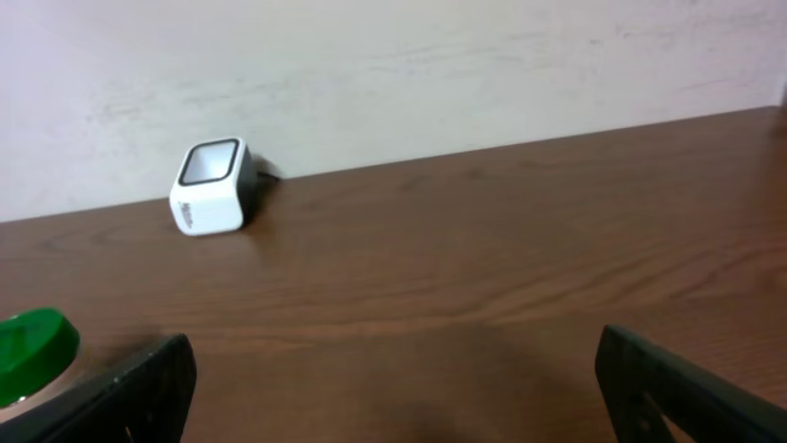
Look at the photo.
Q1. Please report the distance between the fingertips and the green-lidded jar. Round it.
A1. around 27 cm

